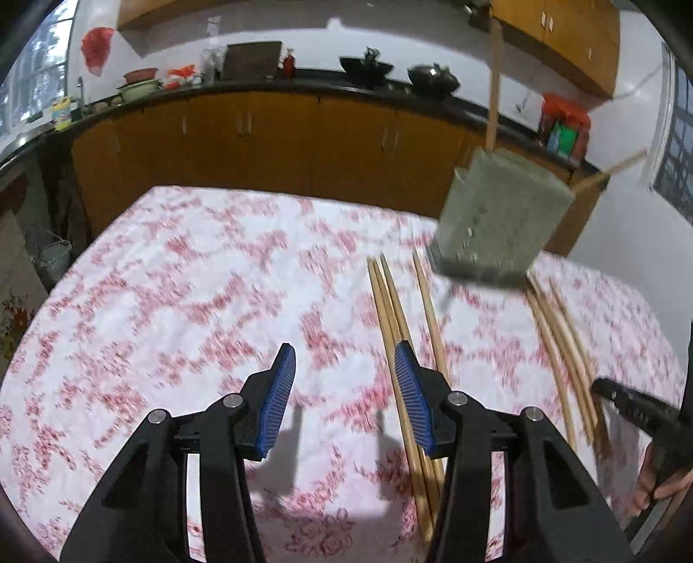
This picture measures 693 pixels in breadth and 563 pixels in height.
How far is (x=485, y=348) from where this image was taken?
8.65 inches

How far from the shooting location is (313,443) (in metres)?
0.14

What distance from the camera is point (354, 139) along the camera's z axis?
1.22m

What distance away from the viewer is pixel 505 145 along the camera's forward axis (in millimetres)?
1128

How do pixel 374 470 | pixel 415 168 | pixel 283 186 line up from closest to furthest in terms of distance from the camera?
pixel 374 470 < pixel 415 168 < pixel 283 186

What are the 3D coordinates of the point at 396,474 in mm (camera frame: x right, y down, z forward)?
(32, 123, 135)

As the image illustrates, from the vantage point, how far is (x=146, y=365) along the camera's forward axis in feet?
0.51

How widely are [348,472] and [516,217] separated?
0.27 m

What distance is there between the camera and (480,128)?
3.599 feet

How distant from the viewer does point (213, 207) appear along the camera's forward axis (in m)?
0.32

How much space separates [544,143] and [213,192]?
2145mm

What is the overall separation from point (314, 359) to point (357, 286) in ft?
0.29

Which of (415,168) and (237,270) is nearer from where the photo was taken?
(237,270)

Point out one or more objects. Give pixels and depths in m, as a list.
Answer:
- floral-clothed desk (173,282): 0.220 m
- perforated green utensil holder (498,221): 0.234 m

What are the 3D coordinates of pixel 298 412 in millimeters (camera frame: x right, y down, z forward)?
(-31, 86, 159)

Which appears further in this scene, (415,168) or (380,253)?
(415,168)

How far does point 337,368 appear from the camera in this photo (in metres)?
0.19

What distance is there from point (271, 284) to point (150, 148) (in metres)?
1.77
